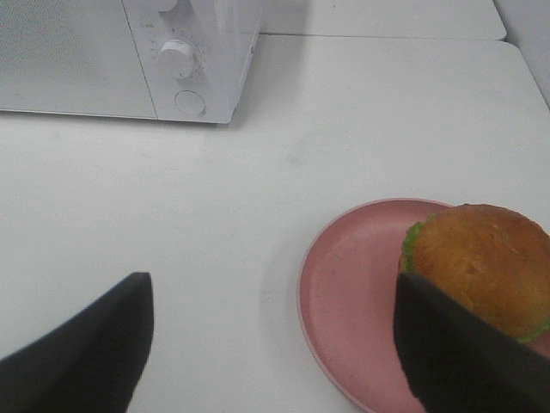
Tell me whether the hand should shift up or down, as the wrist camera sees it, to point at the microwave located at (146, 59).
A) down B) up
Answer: B) up
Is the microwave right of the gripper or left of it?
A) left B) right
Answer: A) left
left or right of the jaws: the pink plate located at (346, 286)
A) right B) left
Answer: A) right
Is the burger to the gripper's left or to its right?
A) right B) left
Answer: A) right
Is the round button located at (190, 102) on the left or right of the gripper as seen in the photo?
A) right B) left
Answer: B) left
